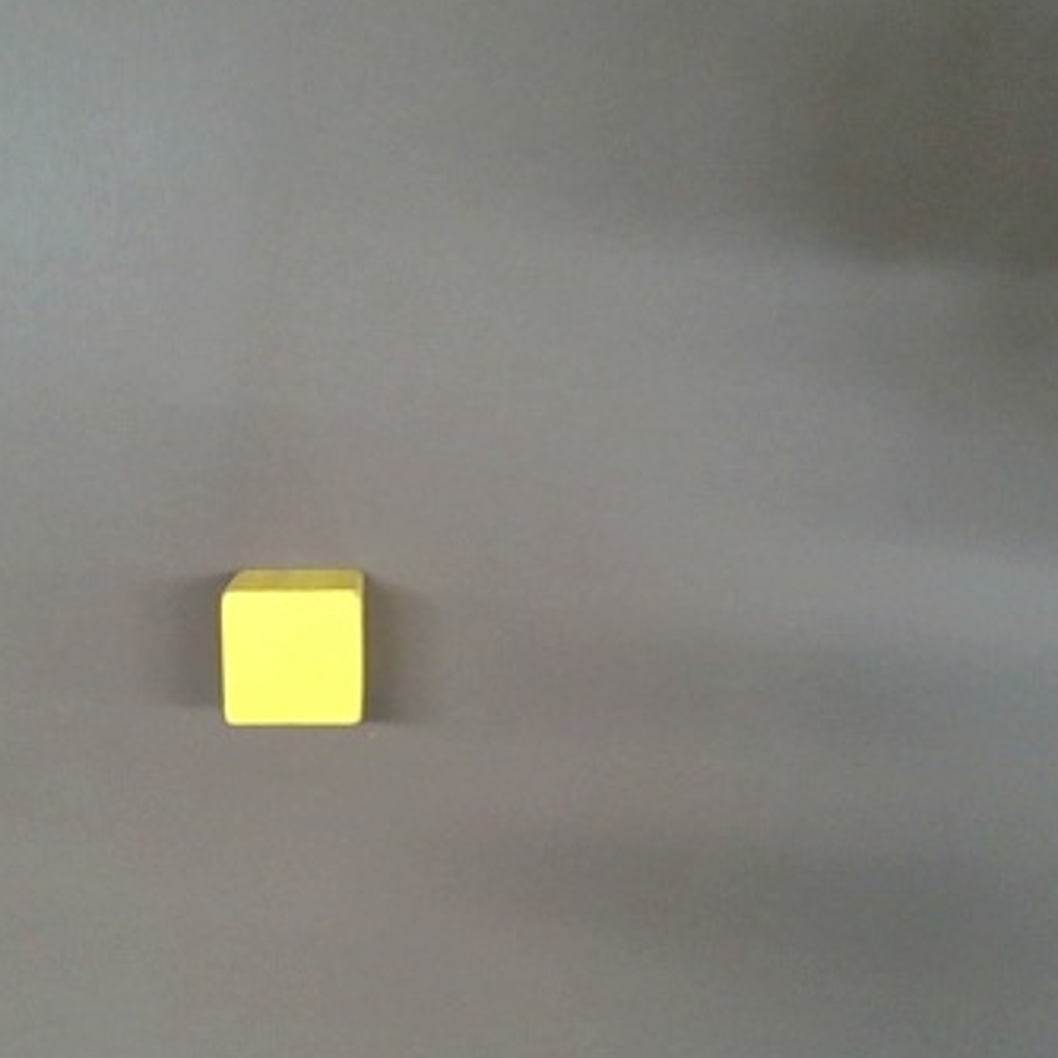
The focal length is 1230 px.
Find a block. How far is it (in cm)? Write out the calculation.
Position in the image: (293, 647)
Edges: (220, 647), (372, 647)
Span in pixels = 372 − 220 = 152 px
Physical span ≈ 5.5 cm
Distance = focal length × physical span / span in pixels = 1230 × 5.5 / 152 = 44.5 cm
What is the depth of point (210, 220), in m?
0.453
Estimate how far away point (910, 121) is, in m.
0.435
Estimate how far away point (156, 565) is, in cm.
48.6
